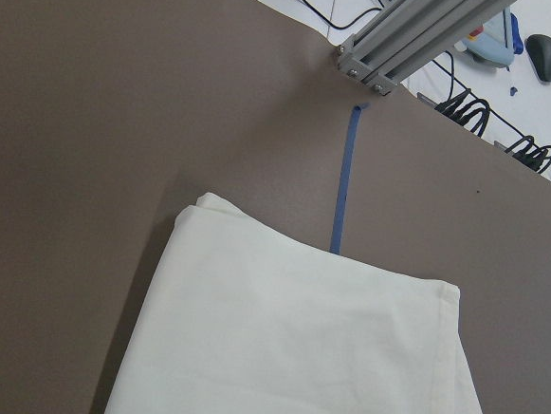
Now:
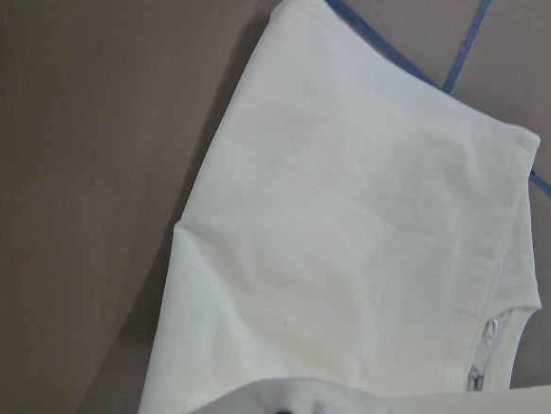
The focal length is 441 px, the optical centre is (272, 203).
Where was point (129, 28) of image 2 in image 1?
out of view
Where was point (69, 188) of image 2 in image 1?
out of view
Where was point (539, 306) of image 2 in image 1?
out of view
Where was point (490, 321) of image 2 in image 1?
out of view
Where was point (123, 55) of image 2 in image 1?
out of view
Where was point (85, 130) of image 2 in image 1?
out of view
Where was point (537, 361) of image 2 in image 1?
out of view
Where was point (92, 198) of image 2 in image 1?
out of view
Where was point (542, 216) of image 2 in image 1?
out of view
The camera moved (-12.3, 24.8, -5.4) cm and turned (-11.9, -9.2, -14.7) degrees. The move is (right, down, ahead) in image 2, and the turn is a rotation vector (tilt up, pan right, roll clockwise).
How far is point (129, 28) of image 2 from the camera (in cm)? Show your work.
In image 1: out of view, so can't triangulate
Depth by eye ≈ 29.4 cm
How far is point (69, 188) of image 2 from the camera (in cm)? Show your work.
In image 1: out of view, so can't triangulate
Depth by eye ≈ 28.1 cm
